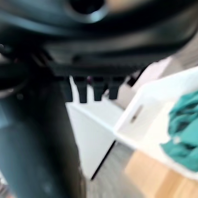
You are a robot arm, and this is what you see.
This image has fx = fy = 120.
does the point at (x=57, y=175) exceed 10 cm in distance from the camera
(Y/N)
N

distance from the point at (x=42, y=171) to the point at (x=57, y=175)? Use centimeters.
0.9 cm

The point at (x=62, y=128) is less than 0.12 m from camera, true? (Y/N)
Y

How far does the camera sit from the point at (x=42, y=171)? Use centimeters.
Estimated at 6.8 cm.

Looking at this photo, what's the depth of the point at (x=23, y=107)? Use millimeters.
Roughly 59 mm from the viewpoint.

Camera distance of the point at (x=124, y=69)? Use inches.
2.9 in.

